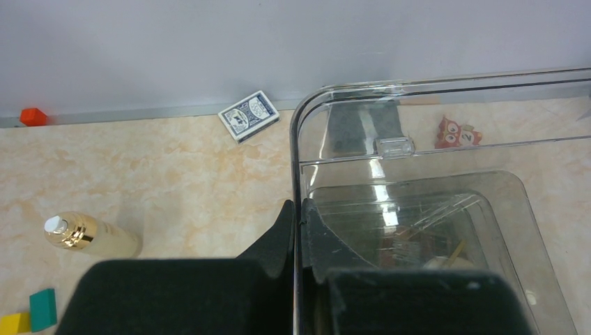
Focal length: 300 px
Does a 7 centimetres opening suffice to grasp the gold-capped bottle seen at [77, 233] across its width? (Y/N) Y
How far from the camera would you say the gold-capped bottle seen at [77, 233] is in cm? 33.6 centimetres
